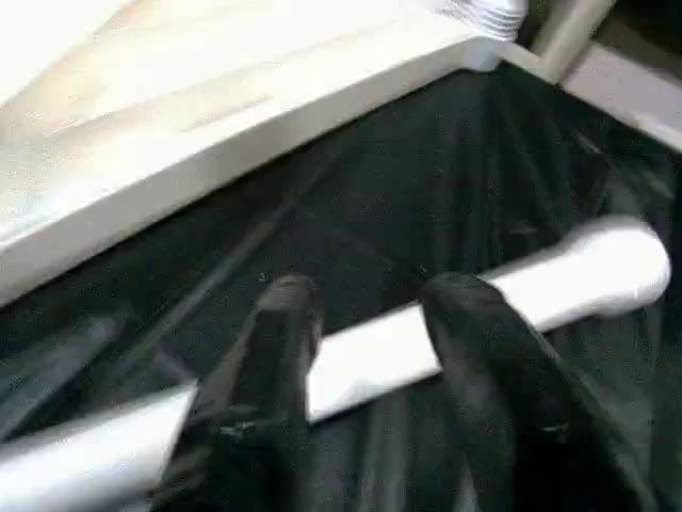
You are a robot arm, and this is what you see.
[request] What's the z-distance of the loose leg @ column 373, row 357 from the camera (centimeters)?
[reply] 19.1 centimeters
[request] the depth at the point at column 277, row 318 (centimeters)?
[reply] 8.4 centimeters
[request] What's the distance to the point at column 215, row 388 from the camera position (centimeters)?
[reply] 6.7 centimeters
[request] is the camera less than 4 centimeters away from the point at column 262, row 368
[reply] no
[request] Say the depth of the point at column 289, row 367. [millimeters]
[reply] 71 millimeters
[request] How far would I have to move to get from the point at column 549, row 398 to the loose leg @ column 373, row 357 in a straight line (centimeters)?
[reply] 12.9 centimeters
